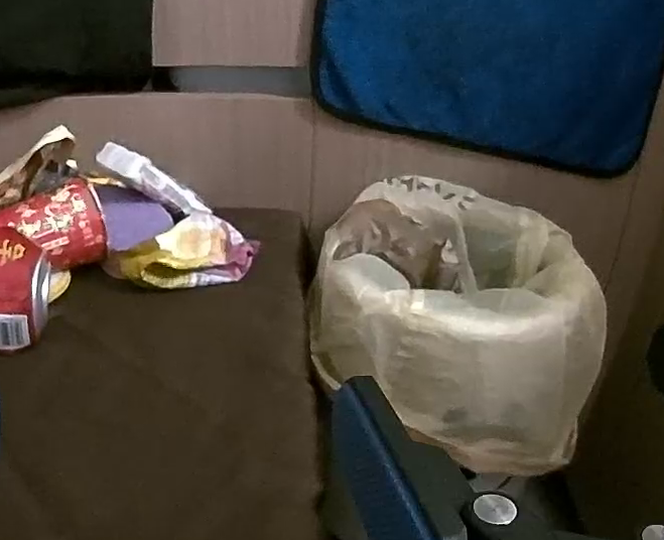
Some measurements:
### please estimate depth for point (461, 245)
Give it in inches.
22.2 in, roughly.

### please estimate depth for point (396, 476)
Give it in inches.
3.6 in, roughly.

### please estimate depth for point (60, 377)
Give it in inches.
14.0 in, roughly.

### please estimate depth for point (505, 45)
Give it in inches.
21.4 in, roughly.

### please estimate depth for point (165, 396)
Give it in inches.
14.1 in, roughly.

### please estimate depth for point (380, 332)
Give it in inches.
17.1 in, roughly.

